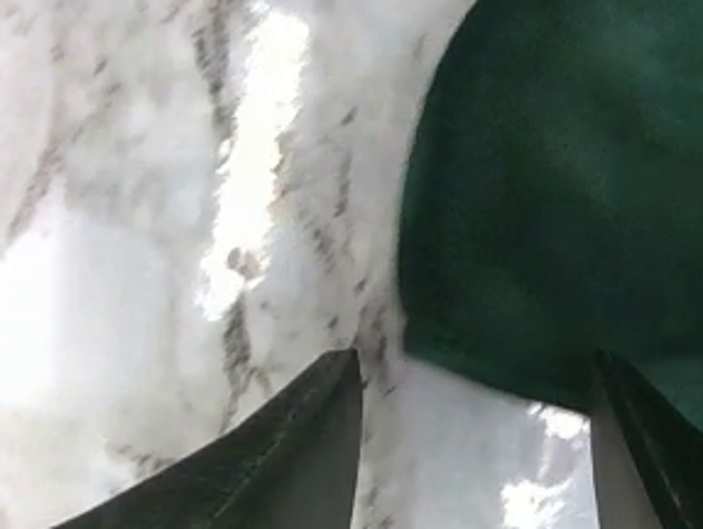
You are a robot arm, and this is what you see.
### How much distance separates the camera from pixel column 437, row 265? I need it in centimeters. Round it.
approximately 15 centimetres

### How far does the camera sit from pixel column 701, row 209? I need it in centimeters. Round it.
approximately 14 centimetres

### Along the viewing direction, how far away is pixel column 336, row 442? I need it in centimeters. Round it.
approximately 13 centimetres

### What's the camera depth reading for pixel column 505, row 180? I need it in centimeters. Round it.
approximately 14 centimetres

